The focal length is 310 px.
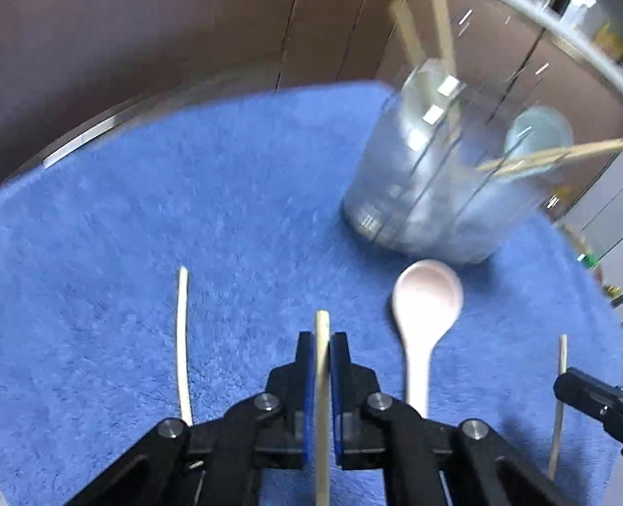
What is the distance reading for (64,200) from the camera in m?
0.178

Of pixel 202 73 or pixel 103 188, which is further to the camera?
pixel 202 73

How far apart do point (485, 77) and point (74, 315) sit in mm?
1116

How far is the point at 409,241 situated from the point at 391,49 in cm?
99.3

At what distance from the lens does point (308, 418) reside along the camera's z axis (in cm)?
7.6

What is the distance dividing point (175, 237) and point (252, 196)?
65 millimetres

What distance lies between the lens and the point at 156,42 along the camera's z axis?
289 millimetres

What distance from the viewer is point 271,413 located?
74 millimetres

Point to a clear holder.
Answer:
[429,182]

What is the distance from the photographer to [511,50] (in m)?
0.650

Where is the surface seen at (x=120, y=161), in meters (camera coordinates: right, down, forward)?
(-0.159, -0.076, 0.213)

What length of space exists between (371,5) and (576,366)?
0.891 meters

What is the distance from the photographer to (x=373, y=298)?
198 mm

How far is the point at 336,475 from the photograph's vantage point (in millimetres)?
128

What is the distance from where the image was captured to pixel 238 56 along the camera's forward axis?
1.428ft

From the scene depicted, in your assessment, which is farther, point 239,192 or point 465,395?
point 239,192

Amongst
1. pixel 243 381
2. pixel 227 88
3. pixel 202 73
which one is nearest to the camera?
pixel 243 381

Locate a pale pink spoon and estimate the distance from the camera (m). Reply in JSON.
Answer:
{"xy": [424, 314], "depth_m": 0.182}

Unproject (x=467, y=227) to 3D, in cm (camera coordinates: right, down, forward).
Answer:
(10.7, -1.8, 19.4)
